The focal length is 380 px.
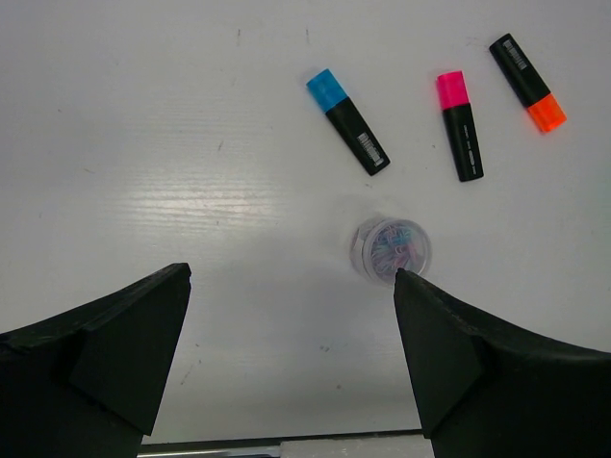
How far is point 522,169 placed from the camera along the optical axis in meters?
0.385

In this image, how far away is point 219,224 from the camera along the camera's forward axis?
1.135ft

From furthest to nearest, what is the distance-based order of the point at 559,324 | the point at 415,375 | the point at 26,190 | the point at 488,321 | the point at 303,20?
the point at 559,324 → the point at 303,20 → the point at 26,190 → the point at 415,375 → the point at 488,321

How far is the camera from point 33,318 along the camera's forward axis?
324 mm

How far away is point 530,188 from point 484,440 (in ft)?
1.233

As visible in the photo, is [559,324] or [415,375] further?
[559,324]

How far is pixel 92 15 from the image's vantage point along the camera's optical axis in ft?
1.090

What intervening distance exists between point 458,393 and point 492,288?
0.333 meters

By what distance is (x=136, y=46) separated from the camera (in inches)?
13.27

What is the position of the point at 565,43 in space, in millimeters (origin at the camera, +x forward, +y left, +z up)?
(392, -271, 193)

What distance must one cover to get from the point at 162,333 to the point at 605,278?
45.7 cm

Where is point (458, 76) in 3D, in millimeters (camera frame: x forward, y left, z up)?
(360, -146, 146)

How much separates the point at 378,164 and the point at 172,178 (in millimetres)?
189

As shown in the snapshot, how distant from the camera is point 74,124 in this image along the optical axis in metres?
0.330

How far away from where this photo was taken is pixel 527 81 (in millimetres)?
371

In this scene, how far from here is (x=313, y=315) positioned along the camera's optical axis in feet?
1.171

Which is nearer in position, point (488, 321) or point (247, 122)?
point (488, 321)

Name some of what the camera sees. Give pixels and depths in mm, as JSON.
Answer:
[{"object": "orange highlighter", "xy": [526, 82], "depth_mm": 371}]
